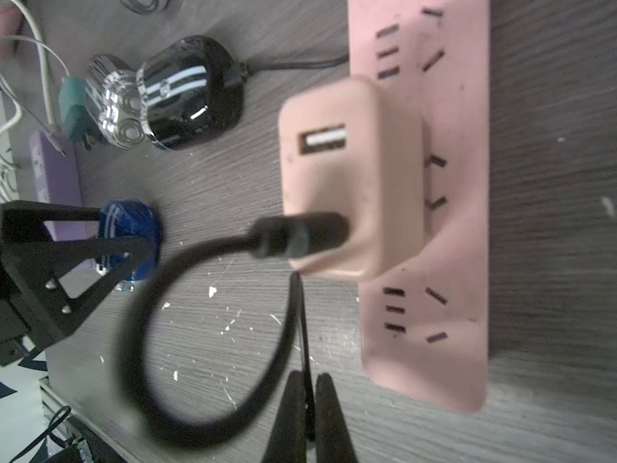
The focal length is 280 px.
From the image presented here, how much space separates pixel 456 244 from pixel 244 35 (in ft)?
0.55

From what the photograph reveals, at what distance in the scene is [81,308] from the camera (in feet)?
0.68

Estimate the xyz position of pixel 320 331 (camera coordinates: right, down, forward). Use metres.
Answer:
(0.007, 0.053, 0.160)

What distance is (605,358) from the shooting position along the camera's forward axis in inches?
3.43

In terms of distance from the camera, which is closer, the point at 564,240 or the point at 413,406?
the point at 564,240

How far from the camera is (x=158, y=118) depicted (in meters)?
0.18

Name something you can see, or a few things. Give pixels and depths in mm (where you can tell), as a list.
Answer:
- black USB plug (304, 234)
- thin black cable (302, 321)
- pink adapter (347, 170)
- pink power strip (455, 106): 82 mm

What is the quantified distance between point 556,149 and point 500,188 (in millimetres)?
19

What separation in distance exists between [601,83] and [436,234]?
6.6cm

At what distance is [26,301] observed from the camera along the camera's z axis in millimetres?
185

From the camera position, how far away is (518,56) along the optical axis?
9.2cm

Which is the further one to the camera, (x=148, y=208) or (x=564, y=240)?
(x=148, y=208)

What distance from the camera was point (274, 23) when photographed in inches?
6.15

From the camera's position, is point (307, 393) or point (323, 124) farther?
point (307, 393)

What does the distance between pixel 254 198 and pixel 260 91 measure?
6.0 centimetres

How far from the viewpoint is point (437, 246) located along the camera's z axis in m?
0.09

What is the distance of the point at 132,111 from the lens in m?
0.22

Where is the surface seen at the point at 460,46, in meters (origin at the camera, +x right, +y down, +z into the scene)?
(0.045, -0.051, 0.079)
